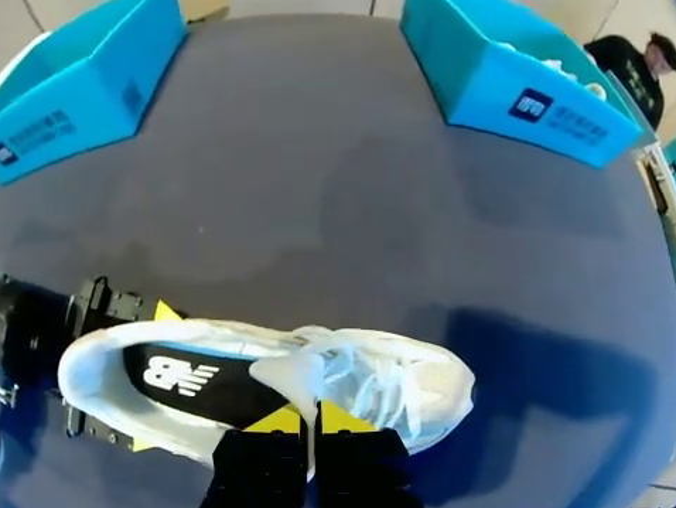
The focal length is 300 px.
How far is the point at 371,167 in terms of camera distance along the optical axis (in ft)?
1.016

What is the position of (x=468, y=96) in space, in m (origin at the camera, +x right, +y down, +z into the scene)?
(0.160, -0.194, 0.302)

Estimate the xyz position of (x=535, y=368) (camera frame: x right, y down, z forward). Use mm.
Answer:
(215, 113, 251)

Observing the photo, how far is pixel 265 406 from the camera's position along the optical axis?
0.612 feet

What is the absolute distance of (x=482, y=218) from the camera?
11.96 inches

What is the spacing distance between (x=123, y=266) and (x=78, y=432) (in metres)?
0.171

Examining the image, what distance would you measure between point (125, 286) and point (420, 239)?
298mm

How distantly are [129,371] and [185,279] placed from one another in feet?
0.332

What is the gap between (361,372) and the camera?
15.0 cm

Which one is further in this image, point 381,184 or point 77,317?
point 381,184

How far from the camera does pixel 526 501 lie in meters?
0.195

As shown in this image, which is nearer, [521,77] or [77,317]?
[77,317]

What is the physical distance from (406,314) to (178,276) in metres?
0.213

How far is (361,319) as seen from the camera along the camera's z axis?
253 mm

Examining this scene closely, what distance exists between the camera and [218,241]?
10.45 inches

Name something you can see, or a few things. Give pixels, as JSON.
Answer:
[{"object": "tongue", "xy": [296, 367]}]

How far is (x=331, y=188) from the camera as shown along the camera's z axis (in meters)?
0.295

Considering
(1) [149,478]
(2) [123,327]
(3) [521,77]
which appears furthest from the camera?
(3) [521,77]
